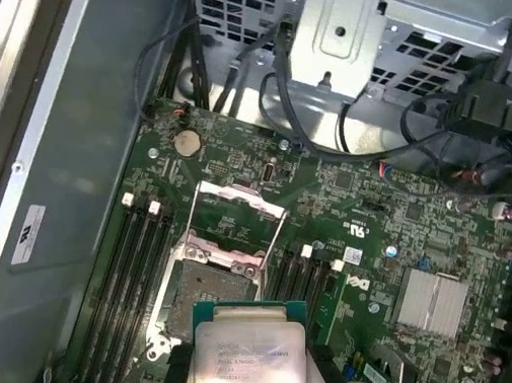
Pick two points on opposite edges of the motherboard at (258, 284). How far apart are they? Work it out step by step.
Real span: about 30.8 cm
Edge pixels: (103, 237), (498, 357)
Span in pixels = sqrt((498 - 103)^2 + (357 - 237)^2) = 413 px
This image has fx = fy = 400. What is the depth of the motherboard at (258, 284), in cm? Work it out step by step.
Distance = focal length * real span / span in pixels = 400 * 30.8 / 413 = 29.8 cm
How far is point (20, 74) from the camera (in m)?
0.162
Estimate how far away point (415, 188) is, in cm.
30.8
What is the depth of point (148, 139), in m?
0.312
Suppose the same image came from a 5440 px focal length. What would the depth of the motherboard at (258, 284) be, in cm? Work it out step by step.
Distance = focal length * real span / span in pixels = 5440 * 30.8 / 413 = 405.7 cm
